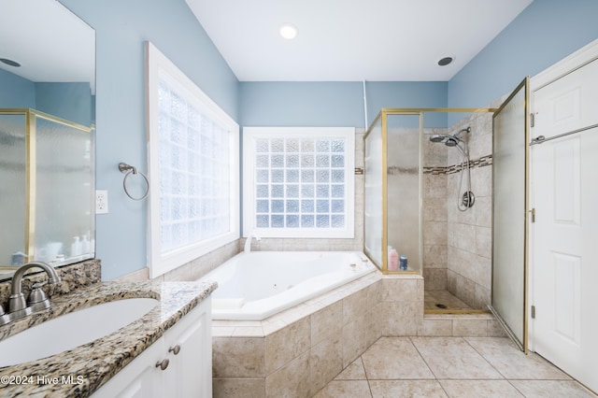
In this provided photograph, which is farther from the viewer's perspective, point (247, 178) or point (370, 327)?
point (247, 178)

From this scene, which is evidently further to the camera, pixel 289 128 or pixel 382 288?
pixel 289 128

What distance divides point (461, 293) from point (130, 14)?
11.6 feet

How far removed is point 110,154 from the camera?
113 centimetres

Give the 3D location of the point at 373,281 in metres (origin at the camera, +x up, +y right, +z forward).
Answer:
(-0.69, 0.62, 2.00)

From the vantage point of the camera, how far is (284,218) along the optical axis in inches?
117

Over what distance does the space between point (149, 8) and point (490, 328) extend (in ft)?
11.1

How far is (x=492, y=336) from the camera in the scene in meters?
2.04

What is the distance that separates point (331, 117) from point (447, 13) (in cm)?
137

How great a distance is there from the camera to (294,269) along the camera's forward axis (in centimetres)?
267

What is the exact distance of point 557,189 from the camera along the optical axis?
1621 millimetres

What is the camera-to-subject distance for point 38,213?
0.86 m

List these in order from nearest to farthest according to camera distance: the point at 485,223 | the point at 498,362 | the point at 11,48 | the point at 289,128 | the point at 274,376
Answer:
the point at 11,48 < the point at 274,376 < the point at 498,362 < the point at 485,223 < the point at 289,128

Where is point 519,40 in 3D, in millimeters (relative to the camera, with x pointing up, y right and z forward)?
(1281, 1787, 1928)

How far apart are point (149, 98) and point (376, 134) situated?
1948 millimetres

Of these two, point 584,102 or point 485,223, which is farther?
point 485,223

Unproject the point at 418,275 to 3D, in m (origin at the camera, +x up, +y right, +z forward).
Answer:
(-0.67, 1.05, 2.11)

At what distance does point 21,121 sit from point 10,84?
0.38 ft

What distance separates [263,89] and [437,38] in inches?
72.8

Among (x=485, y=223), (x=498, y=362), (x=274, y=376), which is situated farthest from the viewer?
(x=485, y=223)

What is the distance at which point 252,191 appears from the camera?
294cm

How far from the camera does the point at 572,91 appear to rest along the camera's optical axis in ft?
4.99

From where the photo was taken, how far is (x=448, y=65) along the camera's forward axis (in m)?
2.58
